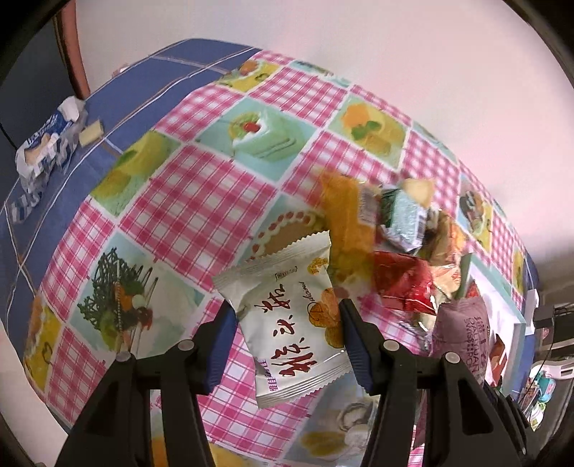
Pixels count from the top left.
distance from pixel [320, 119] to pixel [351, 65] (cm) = 16.7
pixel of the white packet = [292, 316]
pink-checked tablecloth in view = yep
